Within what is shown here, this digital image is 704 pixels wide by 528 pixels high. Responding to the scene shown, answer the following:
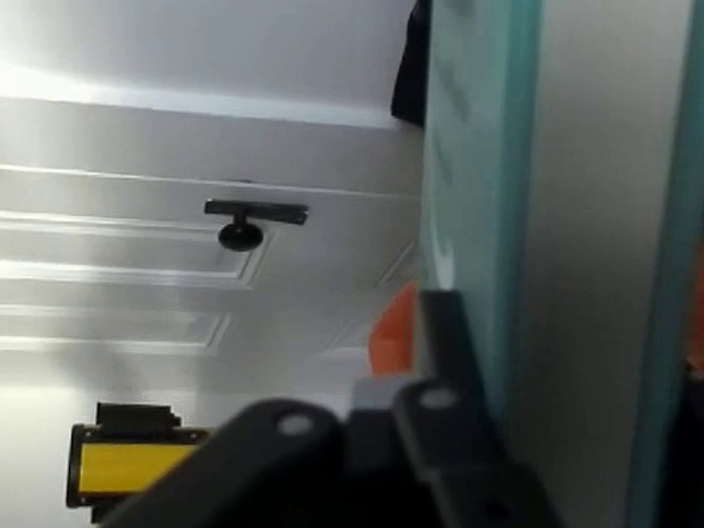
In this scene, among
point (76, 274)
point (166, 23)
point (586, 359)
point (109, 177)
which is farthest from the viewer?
point (76, 274)

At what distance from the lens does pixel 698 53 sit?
0.105 meters

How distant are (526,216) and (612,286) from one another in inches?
0.57

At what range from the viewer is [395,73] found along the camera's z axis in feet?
3.327

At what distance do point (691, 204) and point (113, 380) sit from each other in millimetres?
1833

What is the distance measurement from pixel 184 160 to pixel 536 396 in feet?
3.382

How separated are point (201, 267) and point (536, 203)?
51.44 inches

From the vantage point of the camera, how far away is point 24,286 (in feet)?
4.701

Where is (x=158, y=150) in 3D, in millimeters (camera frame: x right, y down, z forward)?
(-220, -130, 1097)

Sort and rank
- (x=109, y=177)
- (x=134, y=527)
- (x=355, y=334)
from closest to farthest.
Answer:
1. (x=134, y=527)
2. (x=109, y=177)
3. (x=355, y=334)

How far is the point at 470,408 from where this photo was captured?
125 mm

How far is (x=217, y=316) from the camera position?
5.183 ft

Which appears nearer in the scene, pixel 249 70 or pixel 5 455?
pixel 249 70

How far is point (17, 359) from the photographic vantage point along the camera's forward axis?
68.00 inches

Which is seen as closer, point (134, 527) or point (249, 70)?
point (134, 527)

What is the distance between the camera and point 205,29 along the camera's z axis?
0.935 meters

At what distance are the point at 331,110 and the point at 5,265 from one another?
57.8cm

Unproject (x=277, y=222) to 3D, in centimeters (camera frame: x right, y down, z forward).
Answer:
(-9.8, -5.4, 127.0)

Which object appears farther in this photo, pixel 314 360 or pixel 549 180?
pixel 314 360

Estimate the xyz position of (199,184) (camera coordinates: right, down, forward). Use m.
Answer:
(-0.186, -0.097, 1.176)

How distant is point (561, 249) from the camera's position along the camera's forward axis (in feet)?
0.381

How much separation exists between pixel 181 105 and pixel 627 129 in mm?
956

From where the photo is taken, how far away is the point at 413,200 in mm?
1235
